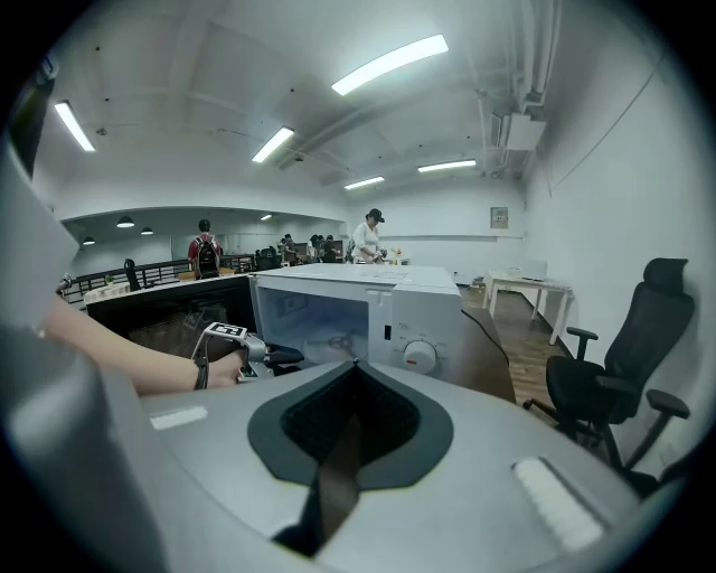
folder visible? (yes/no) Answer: No
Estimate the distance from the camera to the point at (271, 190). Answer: Looking through the camera, the point at (271, 190) is about 388 cm away.
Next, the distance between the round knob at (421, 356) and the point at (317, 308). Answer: The round knob at (421, 356) and the point at (317, 308) sit about 48 cm from each other.
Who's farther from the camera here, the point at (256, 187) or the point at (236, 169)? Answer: In terms of distance to the camera, between the point at (256, 187) and the point at (236, 169) the larger belongs to the point at (256, 187).
